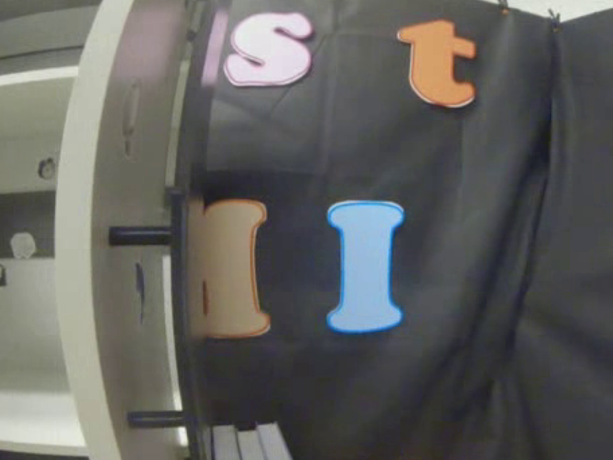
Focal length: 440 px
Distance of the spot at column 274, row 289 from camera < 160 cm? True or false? True
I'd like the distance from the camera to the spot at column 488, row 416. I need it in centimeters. I'd say 98.7 cm.
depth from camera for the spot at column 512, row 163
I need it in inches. Looks like 36.7 in.
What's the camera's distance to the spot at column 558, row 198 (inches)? Approximately 36.5 in.
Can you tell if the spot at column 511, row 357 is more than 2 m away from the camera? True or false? False
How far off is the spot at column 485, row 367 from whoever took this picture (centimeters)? Somewhere near 97.1 cm.
